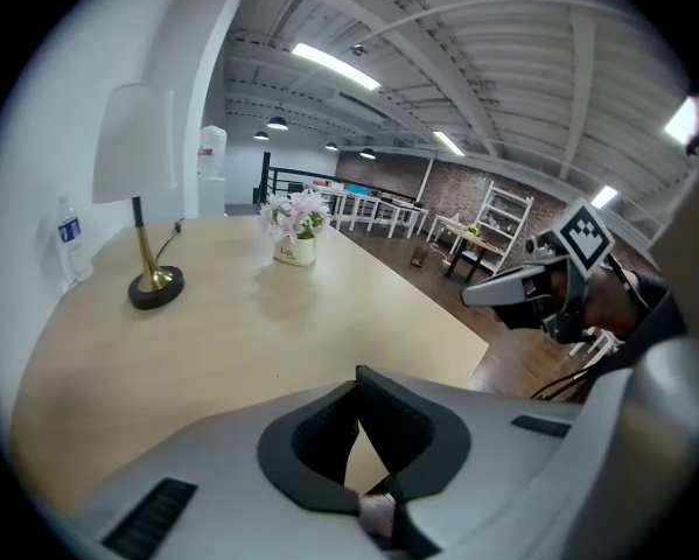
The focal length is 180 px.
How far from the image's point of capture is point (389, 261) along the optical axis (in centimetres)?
273.1

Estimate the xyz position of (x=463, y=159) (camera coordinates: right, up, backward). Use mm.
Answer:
(3158, 3407, -3804)

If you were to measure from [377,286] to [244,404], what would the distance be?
40.0 centimetres

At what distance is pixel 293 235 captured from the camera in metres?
0.401

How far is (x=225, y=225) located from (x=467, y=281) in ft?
11.403

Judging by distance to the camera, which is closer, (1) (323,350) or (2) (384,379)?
(2) (384,379)

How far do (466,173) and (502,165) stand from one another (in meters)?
1.010

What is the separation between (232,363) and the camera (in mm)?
217

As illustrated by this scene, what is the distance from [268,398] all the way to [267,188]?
14.388 ft

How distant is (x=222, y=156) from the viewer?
124.0 cm

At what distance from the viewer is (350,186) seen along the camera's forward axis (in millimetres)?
3328

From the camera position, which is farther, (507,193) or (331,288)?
(507,193)

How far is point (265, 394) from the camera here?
195mm

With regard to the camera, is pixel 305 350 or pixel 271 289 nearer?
pixel 305 350

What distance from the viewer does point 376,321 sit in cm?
36.7

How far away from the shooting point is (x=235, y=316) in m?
0.288

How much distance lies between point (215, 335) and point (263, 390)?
5.02 inches

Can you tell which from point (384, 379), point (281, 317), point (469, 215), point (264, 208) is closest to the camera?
point (384, 379)

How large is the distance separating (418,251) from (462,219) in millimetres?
2649

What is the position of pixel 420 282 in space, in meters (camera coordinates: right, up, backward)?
(1.002, -0.040, -2.364)

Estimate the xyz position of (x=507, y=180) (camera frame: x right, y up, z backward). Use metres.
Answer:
(3.949, 2.558, -3.154)

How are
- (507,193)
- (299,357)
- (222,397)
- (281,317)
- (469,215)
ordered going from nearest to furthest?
(222,397)
(299,357)
(281,317)
(507,193)
(469,215)

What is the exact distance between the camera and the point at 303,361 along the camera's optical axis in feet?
0.831
